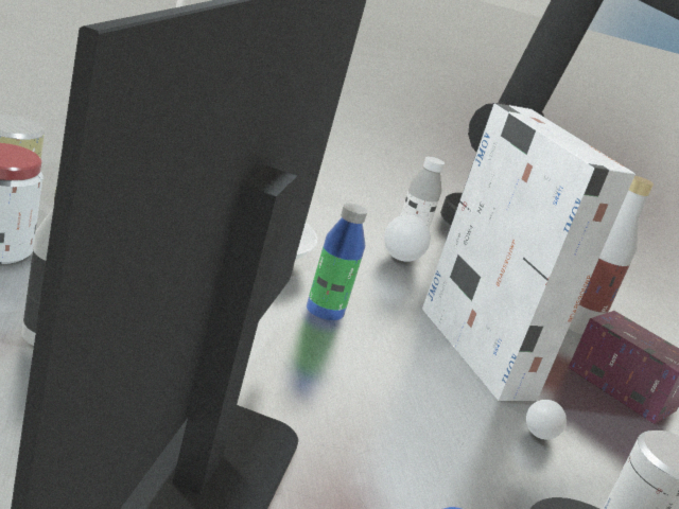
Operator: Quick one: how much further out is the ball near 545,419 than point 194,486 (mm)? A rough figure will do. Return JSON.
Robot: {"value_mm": 215}
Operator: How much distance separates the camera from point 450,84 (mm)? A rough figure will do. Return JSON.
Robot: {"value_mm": 2648}
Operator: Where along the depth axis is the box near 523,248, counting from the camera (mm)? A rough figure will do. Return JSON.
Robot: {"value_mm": 959}
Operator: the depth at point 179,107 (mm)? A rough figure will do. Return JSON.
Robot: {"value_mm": 423}
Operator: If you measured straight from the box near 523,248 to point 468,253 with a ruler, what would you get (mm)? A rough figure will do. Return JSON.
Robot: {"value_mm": 109}
